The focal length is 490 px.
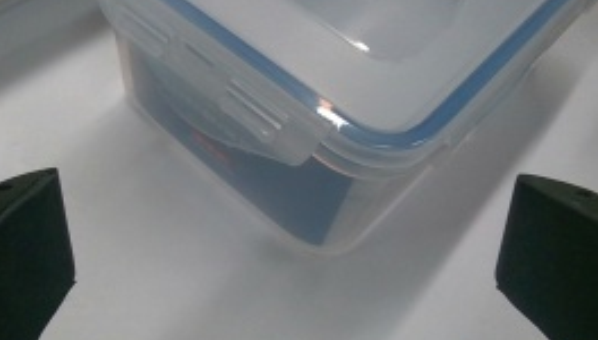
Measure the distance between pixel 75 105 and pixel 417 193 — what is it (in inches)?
5.56

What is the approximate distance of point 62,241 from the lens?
0.09m

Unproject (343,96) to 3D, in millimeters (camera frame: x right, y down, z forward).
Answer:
(11, -18, 126)

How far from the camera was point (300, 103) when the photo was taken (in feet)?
0.40

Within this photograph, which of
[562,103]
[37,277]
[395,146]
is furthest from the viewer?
[562,103]

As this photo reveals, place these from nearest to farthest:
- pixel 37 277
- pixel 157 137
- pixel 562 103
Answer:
pixel 37 277 → pixel 157 137 → pixel 562 103

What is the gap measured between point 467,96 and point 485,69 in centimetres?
1.4

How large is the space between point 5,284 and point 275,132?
77mm

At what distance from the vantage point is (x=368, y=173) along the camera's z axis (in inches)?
4.87

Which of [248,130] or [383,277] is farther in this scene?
[383,277]

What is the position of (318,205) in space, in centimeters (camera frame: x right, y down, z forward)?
(0.6, 1.1, 15.9)

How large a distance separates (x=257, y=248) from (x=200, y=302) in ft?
0.09

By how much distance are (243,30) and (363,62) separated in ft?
0.11

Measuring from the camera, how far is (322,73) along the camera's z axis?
13.0 centimetres

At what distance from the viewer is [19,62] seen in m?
0.20

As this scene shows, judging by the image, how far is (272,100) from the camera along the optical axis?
0.13 meters

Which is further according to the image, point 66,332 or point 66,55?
point 66,55

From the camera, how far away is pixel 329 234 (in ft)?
0.55

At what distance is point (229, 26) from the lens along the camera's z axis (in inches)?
5.19

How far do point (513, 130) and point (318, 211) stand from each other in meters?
0.12

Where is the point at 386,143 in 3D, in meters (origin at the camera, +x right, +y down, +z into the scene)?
(0.020, -0.006, 0.119)

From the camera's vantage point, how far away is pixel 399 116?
12.5cm
